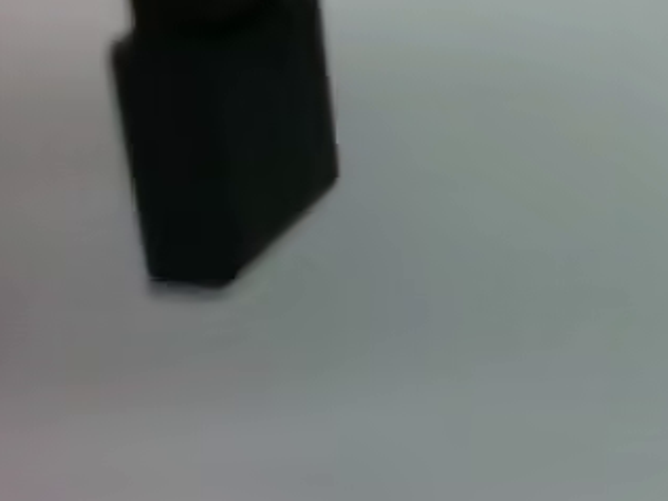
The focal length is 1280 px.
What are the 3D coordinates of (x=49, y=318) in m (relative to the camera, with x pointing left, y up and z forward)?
(0.052, -0.012, 0.243)

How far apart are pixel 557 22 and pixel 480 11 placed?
1.5cm

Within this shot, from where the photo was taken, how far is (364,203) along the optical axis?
24.6 centimetres

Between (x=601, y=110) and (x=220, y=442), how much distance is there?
9.6cm

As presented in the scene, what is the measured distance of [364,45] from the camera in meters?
0.257

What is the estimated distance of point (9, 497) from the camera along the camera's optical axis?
0.764 feet

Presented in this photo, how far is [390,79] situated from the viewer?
0.254 m

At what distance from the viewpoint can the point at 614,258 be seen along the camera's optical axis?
9.36 inches

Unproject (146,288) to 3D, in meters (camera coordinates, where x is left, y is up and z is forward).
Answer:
(0.034, -0.007, 0.244)

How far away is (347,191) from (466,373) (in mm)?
42

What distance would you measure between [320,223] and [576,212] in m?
0.049

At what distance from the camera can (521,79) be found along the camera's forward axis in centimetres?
25.2

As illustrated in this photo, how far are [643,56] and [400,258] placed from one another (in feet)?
0.210

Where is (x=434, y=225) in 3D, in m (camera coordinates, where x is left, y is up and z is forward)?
(-0.019, 0.005, 0.243)

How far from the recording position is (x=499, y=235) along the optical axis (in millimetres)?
241

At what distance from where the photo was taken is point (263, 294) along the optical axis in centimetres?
24.1

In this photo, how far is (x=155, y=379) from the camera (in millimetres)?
238

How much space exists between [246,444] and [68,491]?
3.1 cm
